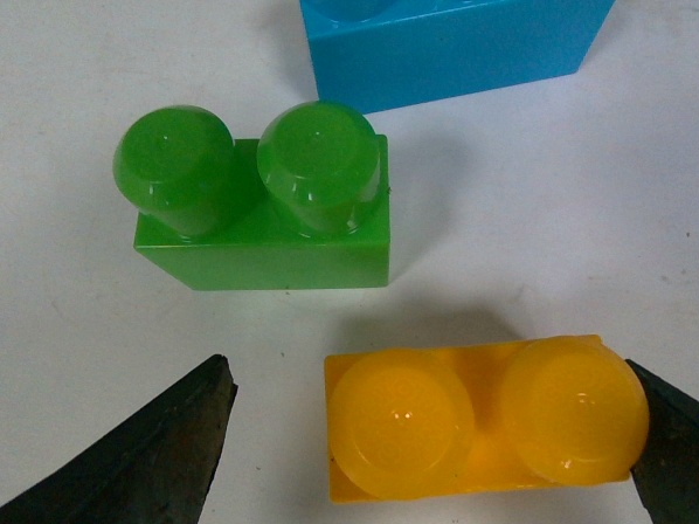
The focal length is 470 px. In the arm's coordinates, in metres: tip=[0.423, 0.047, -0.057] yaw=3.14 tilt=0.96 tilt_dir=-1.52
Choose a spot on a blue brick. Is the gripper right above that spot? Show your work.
Blue brick: pixel (456, 40)
Going straight down, the gripper lands at: (419, 372)
Error right in the picture ≈ 0.014 m
Error up in the picture ≈ 0.102 m
Picture right, in the arm's axes = (cos(yaw), sin(yaw)) = (cos(3.14), sin(3.14)) = (-1.000, 0.002)
Picture up, in the arm's axes = (-sin(yaw), cos(yaw)) = (-0.002, -1.000)
Move = error right × picture right + error up × picture up = 0.014 × (-1.000, 0.002) + 0.102 × (-0.002, -1.000) = (-0.014, -0.102) m
Target = tip + move = (0.423, 0.047) + (-0.014, -0.102) = (0.409, -0.055) m
Distance to move = √((-0.014)² + (-0.102)²) = 0.103 m
Lined up (within 0.02 m)? 0.103 ≥ 0.02, so no
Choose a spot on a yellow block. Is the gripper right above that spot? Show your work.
Yellow block: pixel (485, 414)
Going straight down, the gripper lands at: (419, 372)
Error right in the picture ≈ 0.013 m
Error up in the picture ≈ -0.009 m
Picture right, in the arm's axes = (cos(yaw), sin(yaw)) = (cos(3.14), sin(3.14)) = (-1.000, 0.002)
Picture up, in the arm's axes = (-sin(yaw), cos(yaw)) = (-0.002, -1.000)
Move = error right × picture right + error up × picture up = 0.013 × (-1.000, 0.002) + (-0.009) × (-0.002, -1.000) = (-0.013, 0.009) m
Target = tip + move = (0.423, 0.047) + (-0.013, 0.009) = (0.410, 0.056) m
Distance to move = √((-0.013)² + 0.009²) = 0.016 m
Lined up (within 0.02 m)? 0.016 < 0.02, so yes
